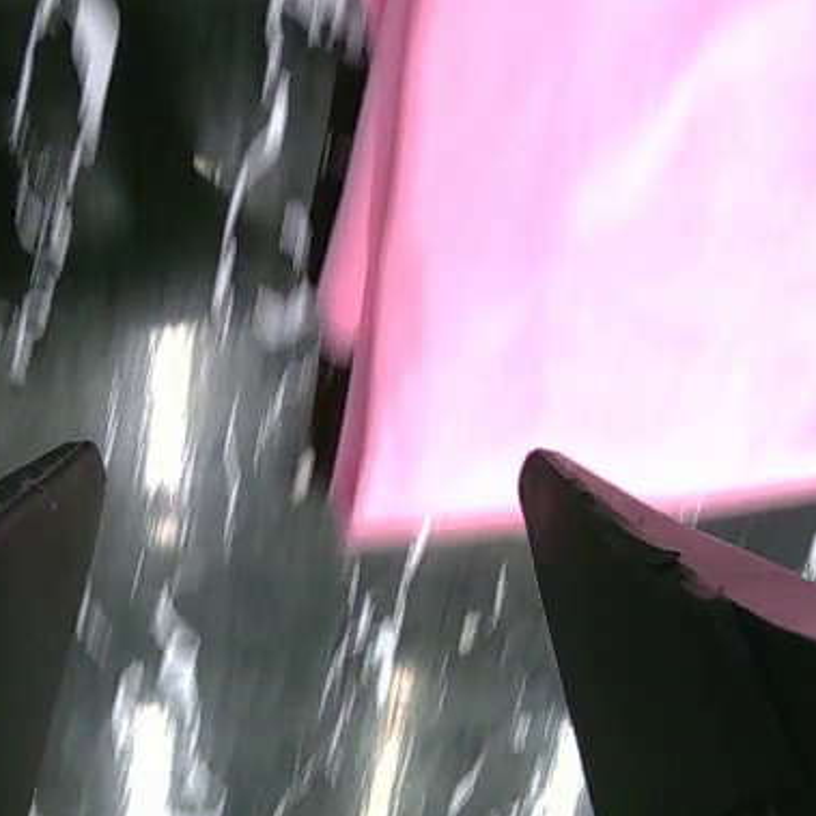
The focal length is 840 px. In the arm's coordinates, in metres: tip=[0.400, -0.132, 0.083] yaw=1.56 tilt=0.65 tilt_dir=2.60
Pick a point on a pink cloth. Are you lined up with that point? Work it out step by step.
Pink cloth: at (674, 216)
Going straight down, the gripper lands at: (211, 358)
Offset right in the picture ≈ 0.132 m
Offset up in the picture ≈ 0.033 m
Picture right, in the arm's axes = (cos(yaw), sin(yaw)) = (cos(1.56), sin(1.56)) = (0.011, 1.000)
Picture up, in the arm's axes = (-sin(yaw), cos(yaw)) = (-1.000, 0.011)
Move = offset right × picture right + offset up × picture up = 0.132 × (0.011, 1.000) + 0.033 × (-1.000, 0.011) = (-0.032, 0.132) m
Goal = tip + move = (0.400, -0.132) + (-0.032, 0.132) = (0.368, 0.000) m
Distance to move = √((-0.032)² + 0.132²) = 0.136 m
Lined up (within 0.02 m)? 0.136 ≥ 0.02, so no
